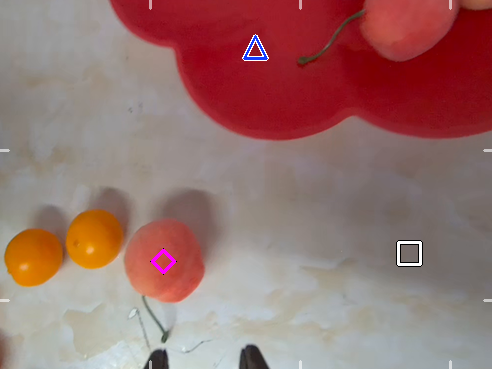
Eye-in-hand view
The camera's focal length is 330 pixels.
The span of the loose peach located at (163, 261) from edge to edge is 3.9 centimeters.
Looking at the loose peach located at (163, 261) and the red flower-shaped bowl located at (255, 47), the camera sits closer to the loose peach.
